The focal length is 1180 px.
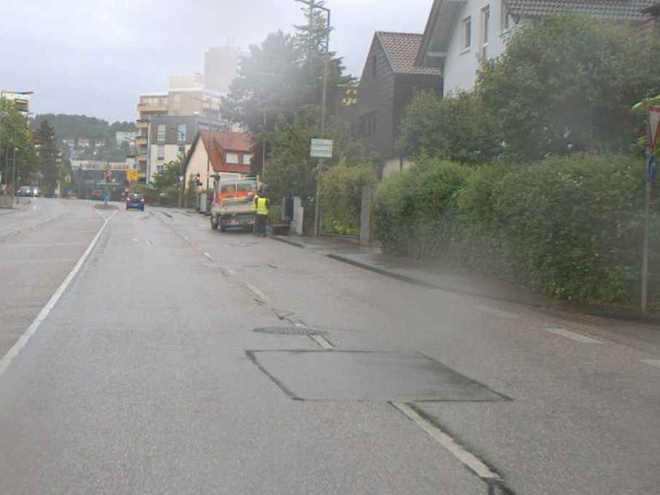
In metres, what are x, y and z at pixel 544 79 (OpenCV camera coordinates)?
(4.00, -3.02, 22.61)

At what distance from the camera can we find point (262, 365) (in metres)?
11.0

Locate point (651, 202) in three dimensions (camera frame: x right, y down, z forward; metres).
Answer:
(4.98, -0.68, 19.03)

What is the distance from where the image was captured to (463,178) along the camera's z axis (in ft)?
89.0

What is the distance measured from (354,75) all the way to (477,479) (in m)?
63.0

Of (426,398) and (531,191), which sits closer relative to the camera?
(426,398)

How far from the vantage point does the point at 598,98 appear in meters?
21.6

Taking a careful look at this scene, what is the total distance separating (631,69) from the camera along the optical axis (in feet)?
71.9

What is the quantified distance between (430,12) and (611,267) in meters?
26.8

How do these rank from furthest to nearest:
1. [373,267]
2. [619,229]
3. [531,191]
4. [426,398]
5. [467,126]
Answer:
[467,126] → [373,267] → [531,191] → [619,229] → [426,398]

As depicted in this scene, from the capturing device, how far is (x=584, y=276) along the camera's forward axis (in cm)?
2056

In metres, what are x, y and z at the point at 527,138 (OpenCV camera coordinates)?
(3.69, -1.97, 22.68)

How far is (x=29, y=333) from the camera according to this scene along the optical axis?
42.7 ft

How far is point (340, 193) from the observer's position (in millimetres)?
41214

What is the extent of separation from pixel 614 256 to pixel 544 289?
1621 mm

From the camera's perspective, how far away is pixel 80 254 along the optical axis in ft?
96.9

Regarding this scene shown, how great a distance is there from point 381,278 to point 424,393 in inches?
529

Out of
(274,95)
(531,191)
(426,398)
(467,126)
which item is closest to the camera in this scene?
(426,398)

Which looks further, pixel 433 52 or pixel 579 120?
pixel 433 52

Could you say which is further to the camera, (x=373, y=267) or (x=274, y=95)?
(x=274, y=95)

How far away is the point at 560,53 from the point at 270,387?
1442cm

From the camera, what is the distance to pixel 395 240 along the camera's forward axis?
31.4m

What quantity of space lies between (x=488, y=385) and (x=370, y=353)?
223 cm
